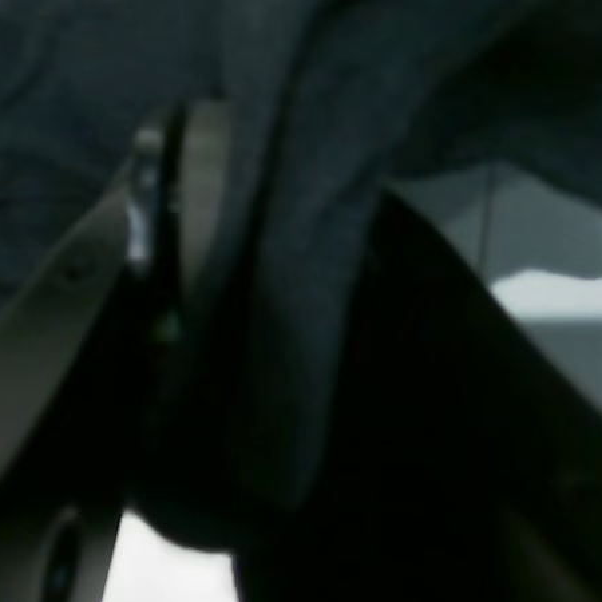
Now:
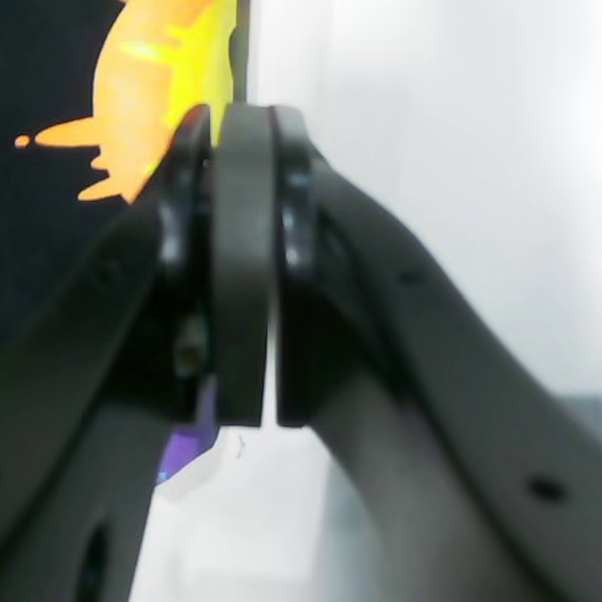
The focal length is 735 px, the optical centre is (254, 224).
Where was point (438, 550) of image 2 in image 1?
on the gripper
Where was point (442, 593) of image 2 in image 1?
on the gripper
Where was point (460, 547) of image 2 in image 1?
on the gripper
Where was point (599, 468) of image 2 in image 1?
on the gripper
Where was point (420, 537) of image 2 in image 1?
on the gripper
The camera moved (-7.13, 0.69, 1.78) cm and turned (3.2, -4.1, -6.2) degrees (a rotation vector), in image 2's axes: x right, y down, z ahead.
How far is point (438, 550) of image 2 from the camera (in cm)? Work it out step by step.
In image 1: it moves with the camera, so can't triangulate
Estimated depth ≈ 6.6 cm
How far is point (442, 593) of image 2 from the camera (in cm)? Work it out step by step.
In image 1: it moves with the camera, so can't triangulate
Estimated depth ≈ 6.6 cm
